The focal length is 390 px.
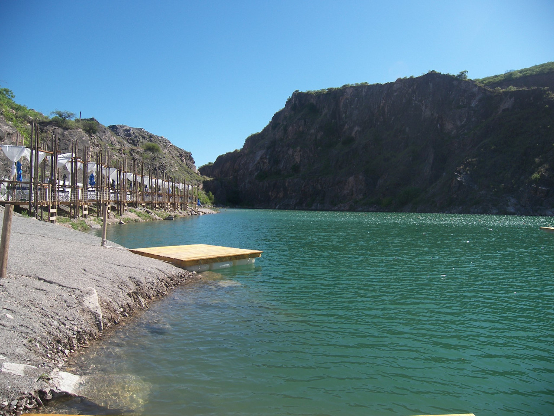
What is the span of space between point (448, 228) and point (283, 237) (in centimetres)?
2168

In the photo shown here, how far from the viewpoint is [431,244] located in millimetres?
28891

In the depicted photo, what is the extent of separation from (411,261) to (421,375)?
14215 millimetres

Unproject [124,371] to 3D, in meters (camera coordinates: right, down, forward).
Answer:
(-2.79, 2.97, 7.10)

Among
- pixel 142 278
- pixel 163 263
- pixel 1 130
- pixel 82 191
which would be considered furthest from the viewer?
pixel 1 130

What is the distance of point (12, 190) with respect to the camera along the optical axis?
29.5m

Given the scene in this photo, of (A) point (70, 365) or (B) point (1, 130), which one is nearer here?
(A) point (70, 365)

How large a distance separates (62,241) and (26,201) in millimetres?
15871

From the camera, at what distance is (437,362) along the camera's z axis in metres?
8.00

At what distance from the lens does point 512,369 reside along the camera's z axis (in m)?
7.80

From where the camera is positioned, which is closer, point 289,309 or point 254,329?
point 254,329

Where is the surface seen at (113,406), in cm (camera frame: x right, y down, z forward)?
(-252, 305, 597)

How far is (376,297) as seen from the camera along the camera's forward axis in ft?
42.8

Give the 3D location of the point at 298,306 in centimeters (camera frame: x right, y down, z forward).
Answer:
(66, 299, 1181)

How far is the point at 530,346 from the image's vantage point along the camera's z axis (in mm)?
9031

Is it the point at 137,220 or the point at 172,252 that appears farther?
the point at 137,220

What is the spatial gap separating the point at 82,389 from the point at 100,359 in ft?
3.76

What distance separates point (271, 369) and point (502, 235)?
1417 inches

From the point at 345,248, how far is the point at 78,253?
17.3 m

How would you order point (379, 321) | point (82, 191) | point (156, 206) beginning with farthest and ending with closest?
point (156, 206), point (82, 191), point (379, 321)

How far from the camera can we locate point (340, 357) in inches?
320

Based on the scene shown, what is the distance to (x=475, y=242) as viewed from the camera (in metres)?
30.6

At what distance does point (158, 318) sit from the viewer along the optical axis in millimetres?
10266
